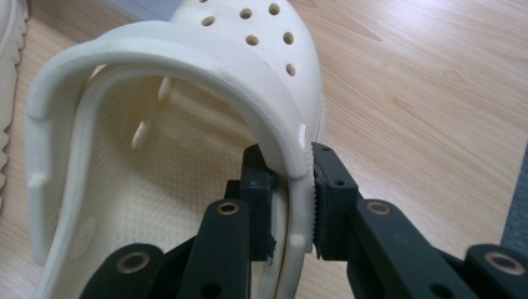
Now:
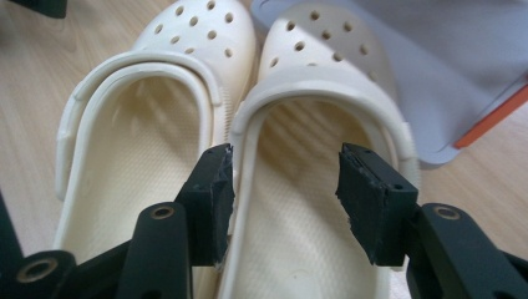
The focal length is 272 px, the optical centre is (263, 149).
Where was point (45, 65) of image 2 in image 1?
out of view
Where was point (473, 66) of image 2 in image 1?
out of view
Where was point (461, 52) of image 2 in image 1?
out of view
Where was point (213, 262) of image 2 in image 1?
on the gripper
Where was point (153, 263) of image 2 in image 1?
on the gripper
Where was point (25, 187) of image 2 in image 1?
out of view
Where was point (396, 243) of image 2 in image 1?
on the gripper
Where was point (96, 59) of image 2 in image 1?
out of view
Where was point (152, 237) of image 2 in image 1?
on the gripper
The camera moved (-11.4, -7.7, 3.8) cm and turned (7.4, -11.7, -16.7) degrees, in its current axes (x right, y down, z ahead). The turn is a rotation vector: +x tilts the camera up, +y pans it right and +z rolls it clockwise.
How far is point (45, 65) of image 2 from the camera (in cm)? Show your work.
Same point in image 1: out of view, so can't triangulate
Depth by eye ≈ 26.4 cm
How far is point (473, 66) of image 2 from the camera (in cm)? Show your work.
Same point in image 1: out of view, so can't triangulate
Depth by eye ≈ 25.0 cm
